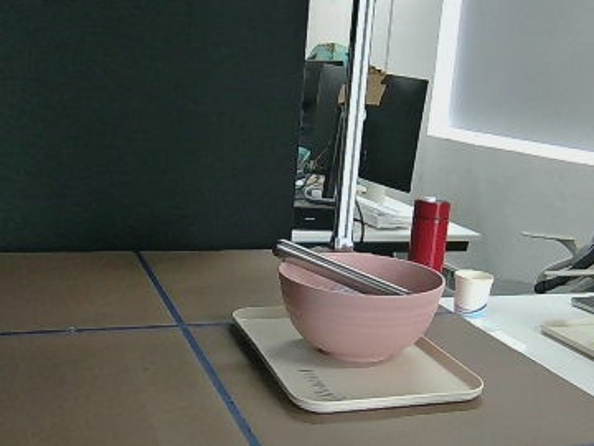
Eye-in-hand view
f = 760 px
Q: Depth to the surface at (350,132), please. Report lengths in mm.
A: 1408
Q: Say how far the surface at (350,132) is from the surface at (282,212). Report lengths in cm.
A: 20.1
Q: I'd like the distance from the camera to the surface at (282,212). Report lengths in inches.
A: 57.9
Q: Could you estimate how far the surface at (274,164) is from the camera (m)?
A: 1.449
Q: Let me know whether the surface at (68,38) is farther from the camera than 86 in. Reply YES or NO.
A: NO
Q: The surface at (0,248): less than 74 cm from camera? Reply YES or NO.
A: NO
